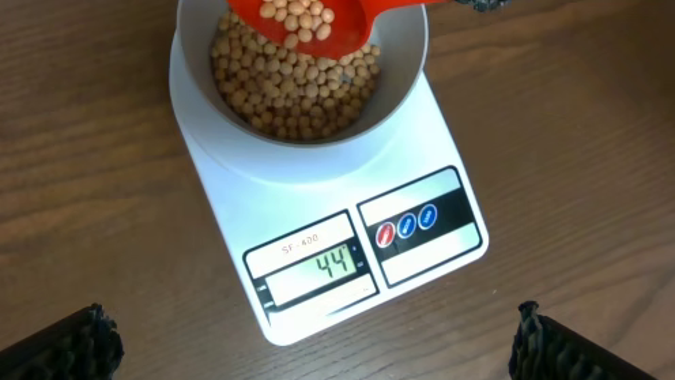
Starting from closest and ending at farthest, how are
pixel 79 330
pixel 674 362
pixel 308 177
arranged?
1. pixel 79 330
2. pixel 308 177
3. pixel 674 362

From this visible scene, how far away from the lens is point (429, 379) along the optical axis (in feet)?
0.937

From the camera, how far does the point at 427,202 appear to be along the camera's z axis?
0.901ft

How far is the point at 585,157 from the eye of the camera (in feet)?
1.038

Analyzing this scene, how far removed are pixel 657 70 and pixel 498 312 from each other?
0.217 meters

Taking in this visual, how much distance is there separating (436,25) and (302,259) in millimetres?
185

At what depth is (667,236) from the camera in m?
0.320

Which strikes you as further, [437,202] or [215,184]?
[437,202]

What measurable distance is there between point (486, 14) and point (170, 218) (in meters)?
0.257

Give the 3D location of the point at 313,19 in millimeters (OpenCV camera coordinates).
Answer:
(-11, -79, 202)

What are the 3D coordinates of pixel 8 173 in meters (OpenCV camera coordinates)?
(-0.200, -0.010, 0.258)

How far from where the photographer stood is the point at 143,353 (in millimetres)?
261

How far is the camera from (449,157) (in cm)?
27.8

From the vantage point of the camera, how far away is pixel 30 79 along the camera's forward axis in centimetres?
26.5

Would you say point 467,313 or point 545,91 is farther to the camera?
point 545,91

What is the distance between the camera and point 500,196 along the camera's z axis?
11.97 inches

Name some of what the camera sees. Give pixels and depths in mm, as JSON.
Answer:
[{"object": "white scale", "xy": [330, 196], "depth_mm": 263}, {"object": "pale bowl", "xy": [196, 19], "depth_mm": 212}]

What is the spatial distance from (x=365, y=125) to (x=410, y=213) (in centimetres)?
7.4
